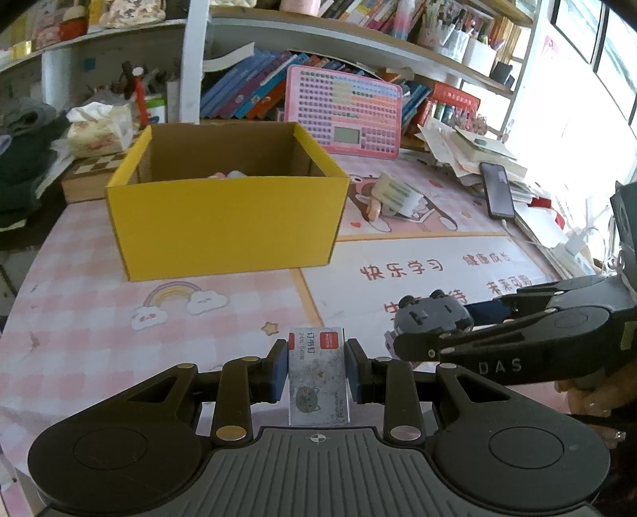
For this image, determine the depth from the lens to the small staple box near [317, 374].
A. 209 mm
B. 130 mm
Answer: B.
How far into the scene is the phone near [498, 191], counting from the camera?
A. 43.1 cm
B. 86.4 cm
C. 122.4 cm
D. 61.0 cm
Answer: D.
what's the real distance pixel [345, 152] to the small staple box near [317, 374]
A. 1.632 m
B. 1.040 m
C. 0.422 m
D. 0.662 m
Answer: D.
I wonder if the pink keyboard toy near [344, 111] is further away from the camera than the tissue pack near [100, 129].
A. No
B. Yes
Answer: B.
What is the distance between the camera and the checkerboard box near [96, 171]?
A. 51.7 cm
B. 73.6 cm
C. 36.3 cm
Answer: C.
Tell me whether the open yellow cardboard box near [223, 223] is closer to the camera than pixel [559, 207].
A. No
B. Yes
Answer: B.
